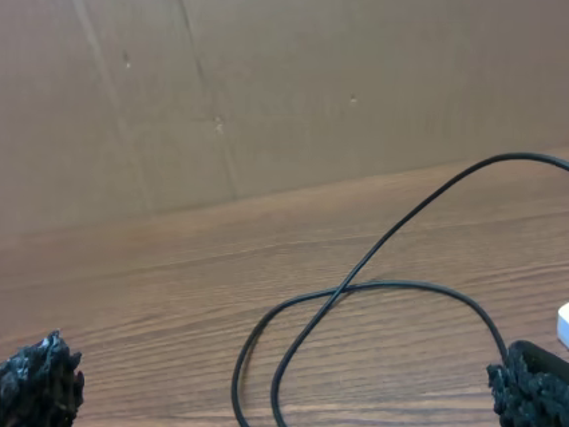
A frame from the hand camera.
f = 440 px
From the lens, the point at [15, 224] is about 0.727 metres away.
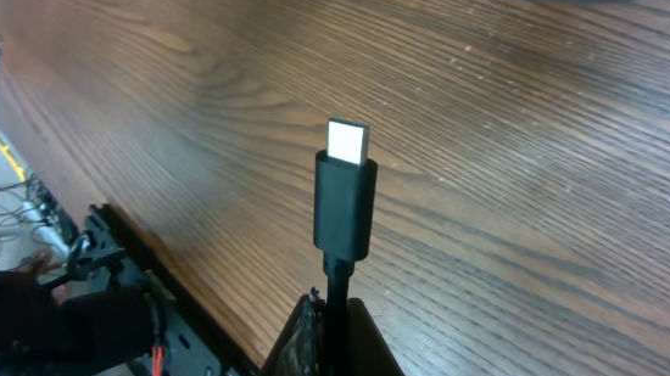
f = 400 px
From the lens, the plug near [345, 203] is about 0.083 metres away.
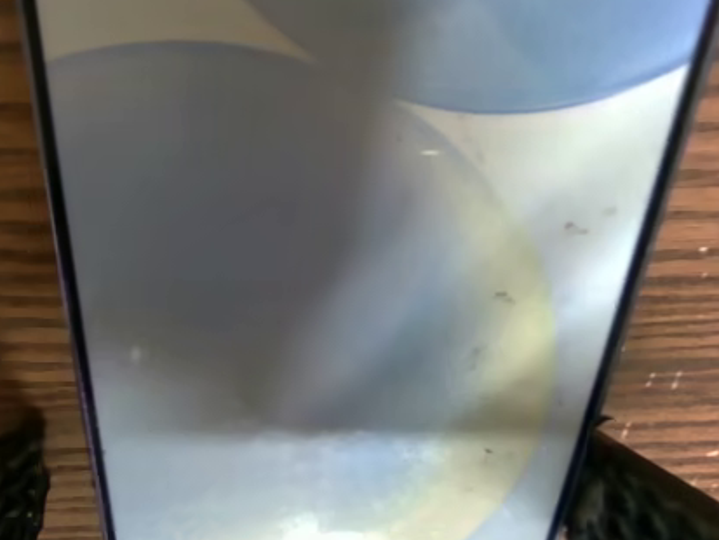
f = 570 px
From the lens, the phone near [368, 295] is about 0.075 metres away.
